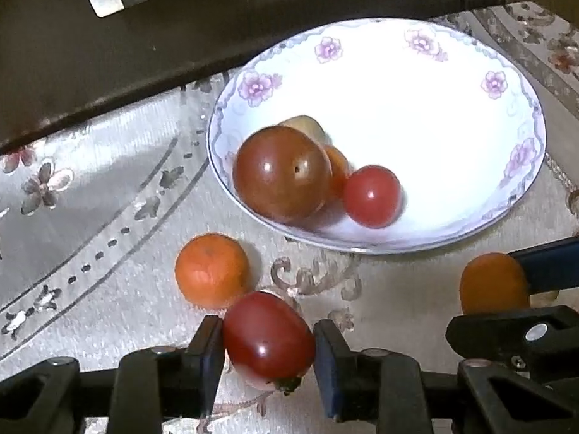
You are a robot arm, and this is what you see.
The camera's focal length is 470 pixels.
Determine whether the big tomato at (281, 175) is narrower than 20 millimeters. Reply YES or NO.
NO.
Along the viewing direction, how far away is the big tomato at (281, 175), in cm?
18.2 centimeters.
